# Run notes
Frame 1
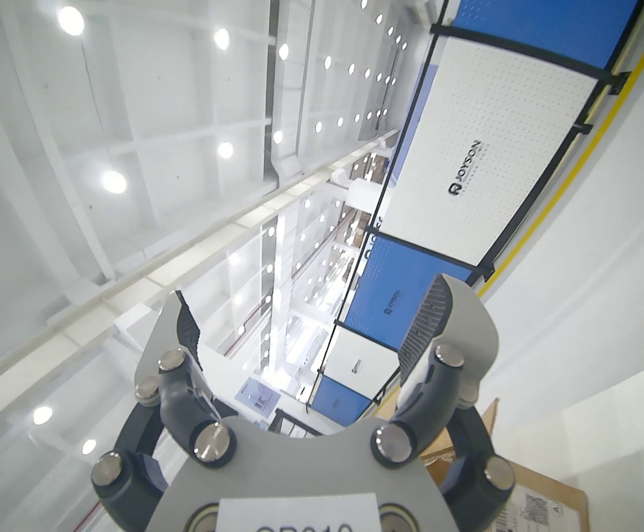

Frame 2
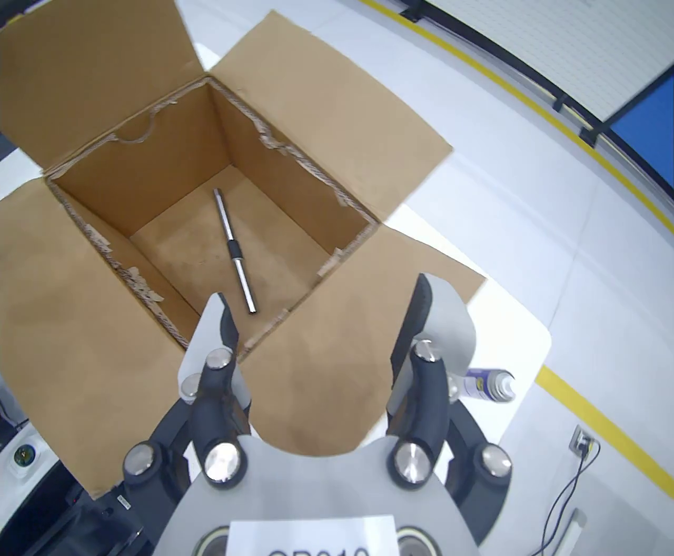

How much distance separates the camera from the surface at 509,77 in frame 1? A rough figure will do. Roughly 5 feet.
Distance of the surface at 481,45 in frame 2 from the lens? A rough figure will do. The depth is 5 feet.
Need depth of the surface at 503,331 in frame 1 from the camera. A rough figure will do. It's about 5 feet away.
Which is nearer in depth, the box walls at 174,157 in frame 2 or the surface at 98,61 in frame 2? The surface at 98,61 in frame 2 is the nearer one.
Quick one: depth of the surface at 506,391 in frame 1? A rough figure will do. I'd estimate 4 feet.
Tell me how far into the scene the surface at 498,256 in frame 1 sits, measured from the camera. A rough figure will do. Around 7 feet.
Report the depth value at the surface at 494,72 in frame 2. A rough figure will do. About 5 feet.
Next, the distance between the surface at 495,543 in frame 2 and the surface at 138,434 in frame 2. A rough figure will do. Estimated: 4 feet.
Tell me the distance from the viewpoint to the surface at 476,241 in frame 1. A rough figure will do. It's 7 feet away.
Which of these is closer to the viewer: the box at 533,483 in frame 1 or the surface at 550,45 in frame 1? Going with the box at 533,483 in frame 1.
